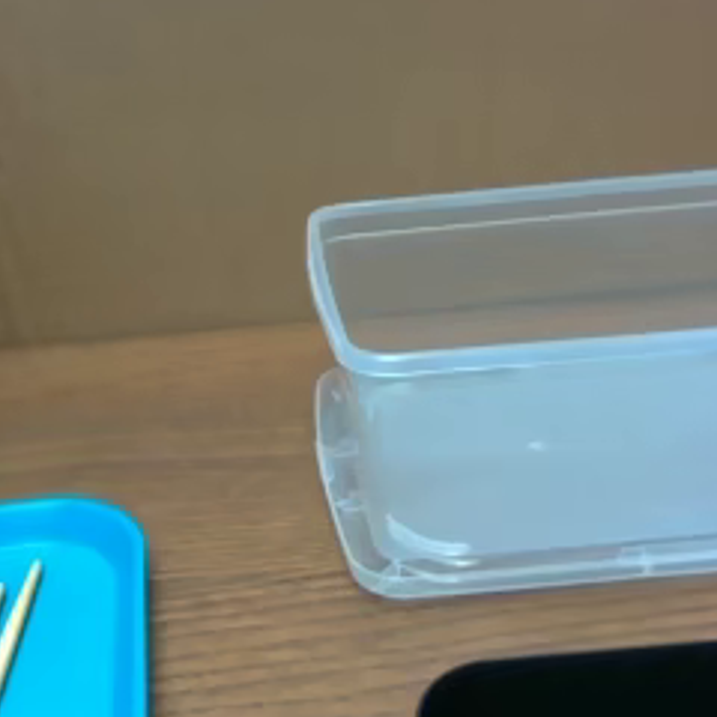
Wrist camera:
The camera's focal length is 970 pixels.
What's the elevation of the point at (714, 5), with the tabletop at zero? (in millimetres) ~177 mm
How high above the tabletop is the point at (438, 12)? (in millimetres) ~188 mm
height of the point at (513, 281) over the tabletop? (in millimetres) ~65 mm
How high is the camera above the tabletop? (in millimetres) ~258 mm
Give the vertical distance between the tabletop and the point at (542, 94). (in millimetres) ~134 mm
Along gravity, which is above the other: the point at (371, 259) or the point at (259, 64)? The point at (259, 64)
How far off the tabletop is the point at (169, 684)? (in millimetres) ~0 mm
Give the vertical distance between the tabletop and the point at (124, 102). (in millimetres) ~154 mm
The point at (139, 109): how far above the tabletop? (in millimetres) ~149 mm
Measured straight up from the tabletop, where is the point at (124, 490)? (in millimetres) ~0 mm
